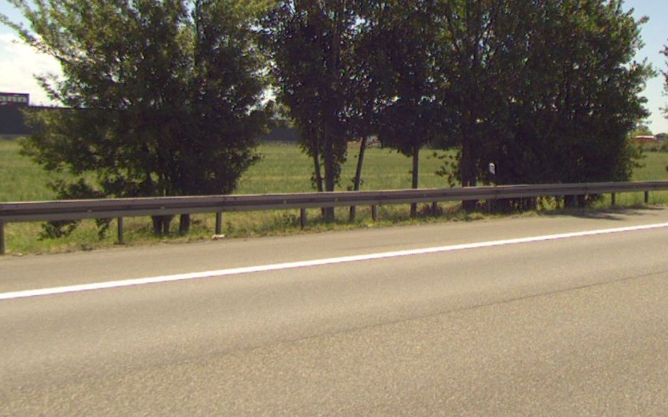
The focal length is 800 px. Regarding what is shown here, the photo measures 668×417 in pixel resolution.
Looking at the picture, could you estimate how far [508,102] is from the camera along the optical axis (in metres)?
26.6

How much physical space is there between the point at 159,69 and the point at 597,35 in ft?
57.1

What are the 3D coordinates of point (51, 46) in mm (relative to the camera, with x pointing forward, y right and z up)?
(17710, -6338, 3500)

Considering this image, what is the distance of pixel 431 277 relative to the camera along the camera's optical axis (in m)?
9.65

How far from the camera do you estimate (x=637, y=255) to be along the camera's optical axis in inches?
463

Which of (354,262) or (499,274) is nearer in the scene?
(499,274)

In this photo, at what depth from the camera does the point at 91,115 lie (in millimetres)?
17038

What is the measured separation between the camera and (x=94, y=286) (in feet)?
31.2

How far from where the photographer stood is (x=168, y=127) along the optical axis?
1723cm

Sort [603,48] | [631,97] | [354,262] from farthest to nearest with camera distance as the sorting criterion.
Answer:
[631,97] → [603,48] → [354,262]

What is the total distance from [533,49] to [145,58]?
1454 cm

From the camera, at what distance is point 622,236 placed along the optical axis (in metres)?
14.4

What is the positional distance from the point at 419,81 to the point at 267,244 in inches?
554

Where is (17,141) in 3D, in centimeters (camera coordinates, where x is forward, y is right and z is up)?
(1785, -711, 146)

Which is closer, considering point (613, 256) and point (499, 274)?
point (499, 274)

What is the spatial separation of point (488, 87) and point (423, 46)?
9.64 feet

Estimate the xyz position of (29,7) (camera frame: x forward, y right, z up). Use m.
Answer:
(17.91, -6.93, 4.39)

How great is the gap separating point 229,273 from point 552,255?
4771 mm

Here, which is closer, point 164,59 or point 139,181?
point 164,59

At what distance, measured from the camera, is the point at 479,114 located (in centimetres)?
2676

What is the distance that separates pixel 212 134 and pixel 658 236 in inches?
385

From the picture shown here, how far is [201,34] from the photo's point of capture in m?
18.8

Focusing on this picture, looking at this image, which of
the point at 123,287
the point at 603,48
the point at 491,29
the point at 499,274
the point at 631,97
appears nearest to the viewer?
the point at 123,287
